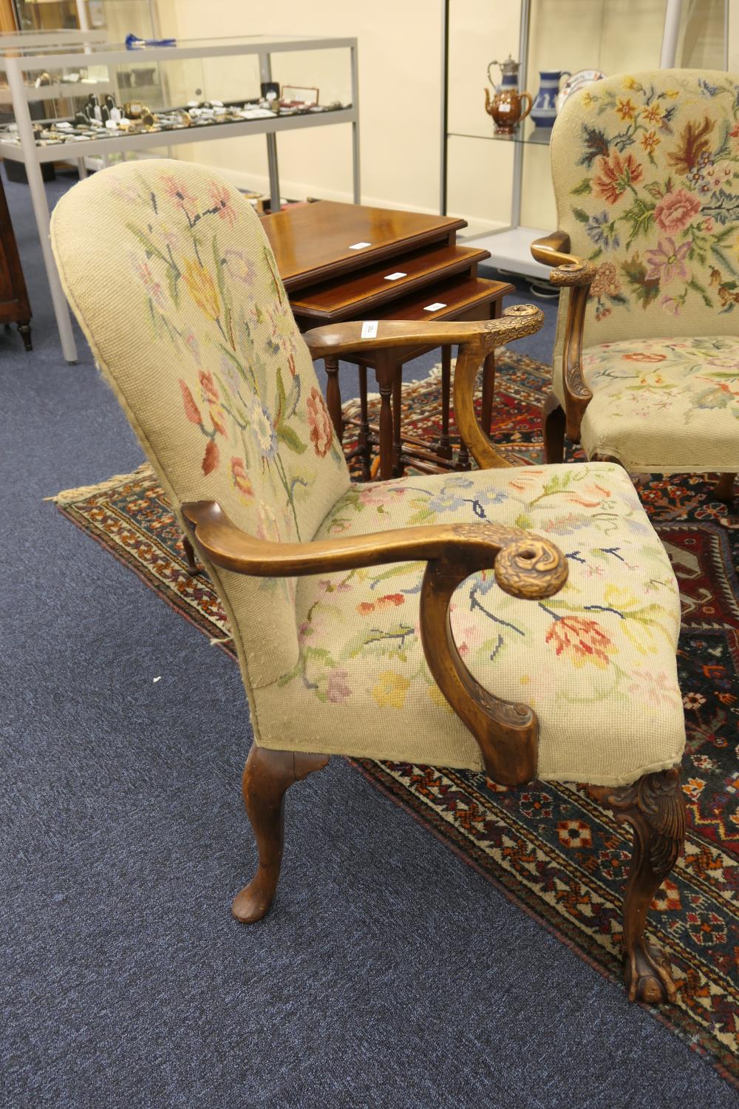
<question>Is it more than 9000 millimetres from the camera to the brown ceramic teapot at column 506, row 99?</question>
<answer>No</answer>
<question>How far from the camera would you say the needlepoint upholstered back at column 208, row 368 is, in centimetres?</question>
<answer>170.0 centimetres</answer>
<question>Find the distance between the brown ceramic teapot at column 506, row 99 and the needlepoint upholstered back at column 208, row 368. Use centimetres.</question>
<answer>273.6 centimetres</answer>
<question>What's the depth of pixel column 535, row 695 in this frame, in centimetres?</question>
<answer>166.0 centimetres</answer>
